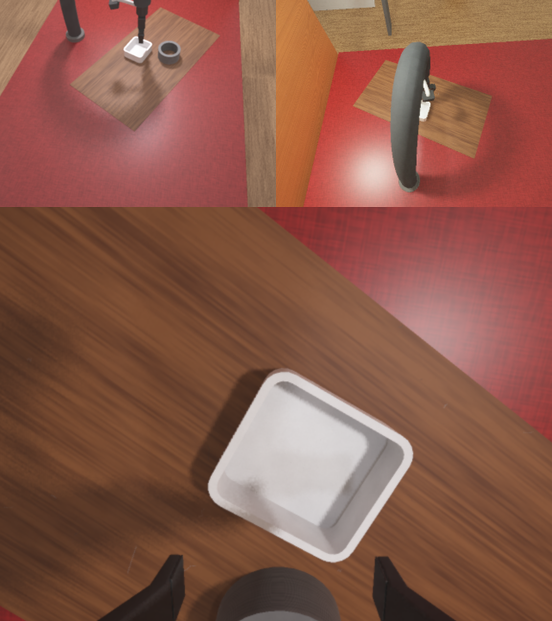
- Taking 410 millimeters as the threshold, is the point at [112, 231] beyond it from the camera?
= no
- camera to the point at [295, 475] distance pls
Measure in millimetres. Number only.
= 268
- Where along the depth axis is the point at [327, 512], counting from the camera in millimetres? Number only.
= 273
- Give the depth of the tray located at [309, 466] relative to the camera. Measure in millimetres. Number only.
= 266
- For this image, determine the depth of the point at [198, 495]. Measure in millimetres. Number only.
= 274
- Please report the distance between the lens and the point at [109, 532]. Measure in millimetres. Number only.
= 280
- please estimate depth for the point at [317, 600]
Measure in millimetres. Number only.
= 260
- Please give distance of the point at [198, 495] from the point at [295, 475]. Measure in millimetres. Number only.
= 74
